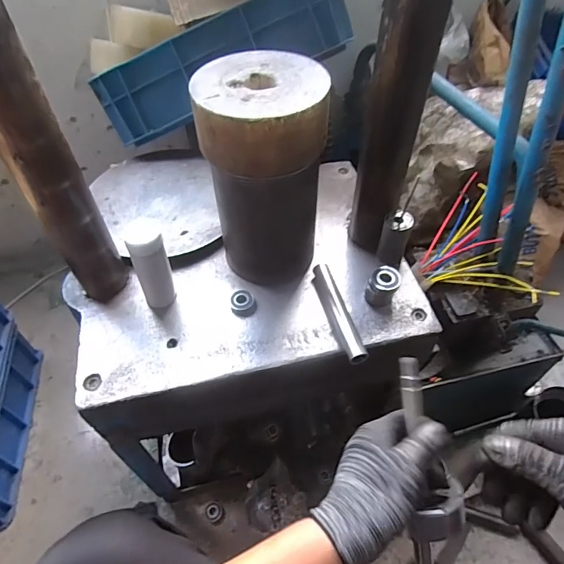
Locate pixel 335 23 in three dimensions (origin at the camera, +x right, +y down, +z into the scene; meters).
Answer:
(0.086, -0.411, 0.670)

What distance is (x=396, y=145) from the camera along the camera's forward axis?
511 mm

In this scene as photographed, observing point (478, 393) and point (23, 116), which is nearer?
point (23, 116)

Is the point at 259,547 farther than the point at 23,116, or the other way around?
the point at 23,116

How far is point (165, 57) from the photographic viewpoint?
673mm

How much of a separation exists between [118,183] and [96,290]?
0.728ft

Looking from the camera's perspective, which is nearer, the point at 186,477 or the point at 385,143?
the point at 385,143

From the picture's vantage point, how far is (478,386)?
2.898 ft

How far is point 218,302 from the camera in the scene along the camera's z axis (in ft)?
1.901

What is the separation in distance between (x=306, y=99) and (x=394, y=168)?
17.2cm

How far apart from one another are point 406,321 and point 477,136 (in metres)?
0.385

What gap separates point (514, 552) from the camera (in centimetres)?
75.5

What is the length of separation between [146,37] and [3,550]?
3.177ft

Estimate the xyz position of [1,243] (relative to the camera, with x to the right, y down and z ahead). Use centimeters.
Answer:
(-80.9, -11.2, 121.5)

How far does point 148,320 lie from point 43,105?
27.8 cm

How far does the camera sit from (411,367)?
0.381 meters

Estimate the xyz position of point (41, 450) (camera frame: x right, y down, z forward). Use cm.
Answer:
(-50.1, 35.1, 87.8)

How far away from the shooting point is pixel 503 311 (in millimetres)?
673

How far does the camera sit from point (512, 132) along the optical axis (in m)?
0.554

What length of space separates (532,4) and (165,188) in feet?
1.808

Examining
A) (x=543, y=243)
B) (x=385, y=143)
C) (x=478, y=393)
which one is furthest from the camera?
(x=543, y=243)

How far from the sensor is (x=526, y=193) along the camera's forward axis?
54.8 cm

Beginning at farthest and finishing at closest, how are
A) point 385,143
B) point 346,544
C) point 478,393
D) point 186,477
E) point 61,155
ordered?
point 478,393
point 186,477
point 385,143
point 61,155
point 346,544
